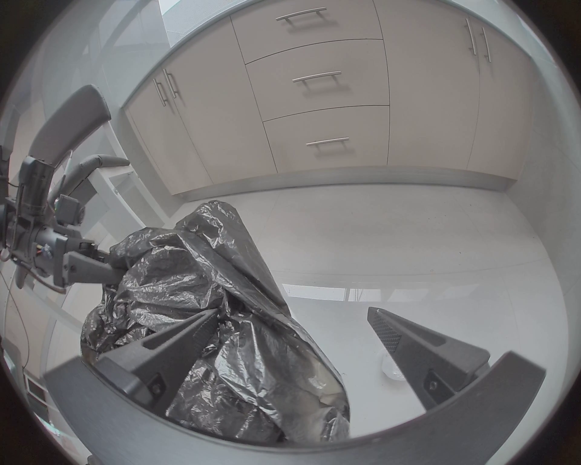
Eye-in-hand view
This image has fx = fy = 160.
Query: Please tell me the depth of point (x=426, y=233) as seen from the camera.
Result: ~39.8 centimeters
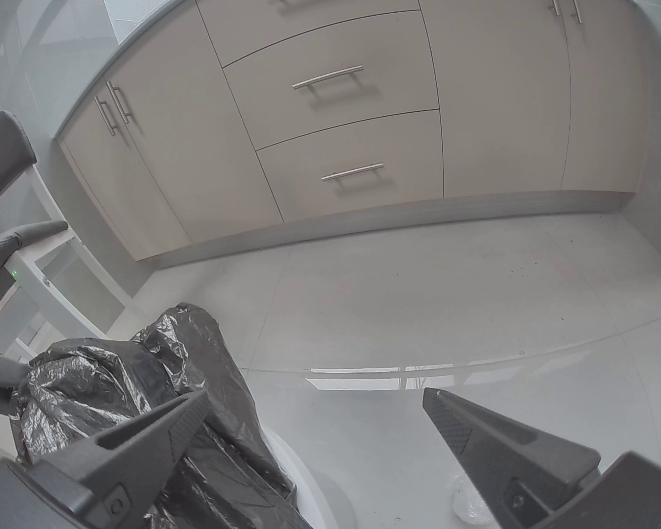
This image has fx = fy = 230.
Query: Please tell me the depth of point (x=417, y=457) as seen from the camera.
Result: ~24.9 centimeters
